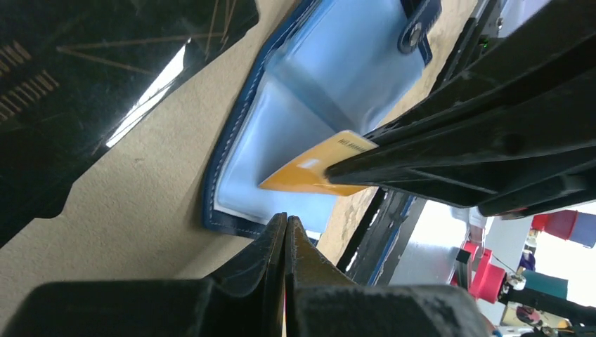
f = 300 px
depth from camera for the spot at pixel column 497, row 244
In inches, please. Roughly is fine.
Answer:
About 85 in
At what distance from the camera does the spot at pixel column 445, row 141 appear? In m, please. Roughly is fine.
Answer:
About 0.12 m
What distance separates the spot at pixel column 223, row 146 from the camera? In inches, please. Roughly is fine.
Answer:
About 5 in
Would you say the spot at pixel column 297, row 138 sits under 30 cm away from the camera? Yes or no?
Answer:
Yes
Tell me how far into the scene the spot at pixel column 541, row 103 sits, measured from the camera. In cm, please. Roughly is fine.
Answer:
About 10 cm
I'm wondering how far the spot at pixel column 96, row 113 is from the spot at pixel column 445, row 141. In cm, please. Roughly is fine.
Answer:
About 12 cm
